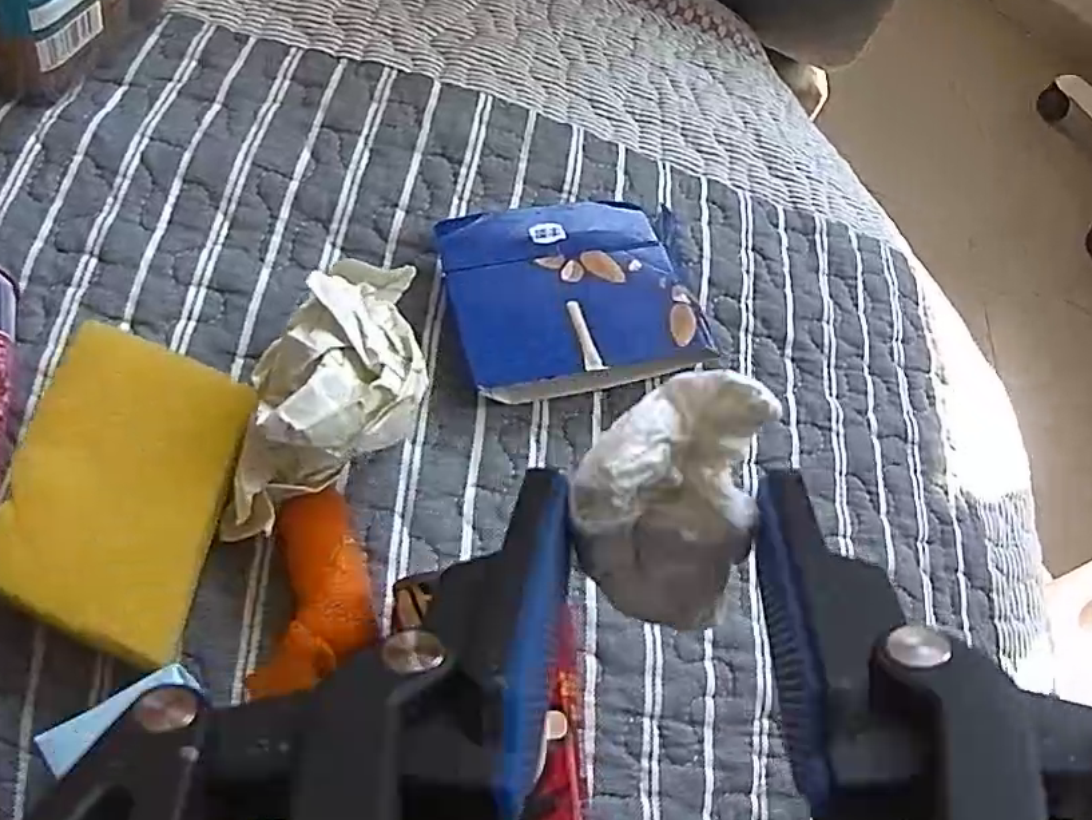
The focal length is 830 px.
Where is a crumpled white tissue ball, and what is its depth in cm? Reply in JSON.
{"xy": [671, 499], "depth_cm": 11.7}
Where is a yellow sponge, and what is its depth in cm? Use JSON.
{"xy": [116, 479], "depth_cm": 17.5}
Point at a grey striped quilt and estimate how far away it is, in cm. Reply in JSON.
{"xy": [270, 158], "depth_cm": 27.7}
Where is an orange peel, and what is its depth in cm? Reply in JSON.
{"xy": [324, 586], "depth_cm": 20.0}
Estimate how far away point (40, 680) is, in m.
0.16
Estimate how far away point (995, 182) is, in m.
1.09
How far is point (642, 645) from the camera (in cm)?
25.1
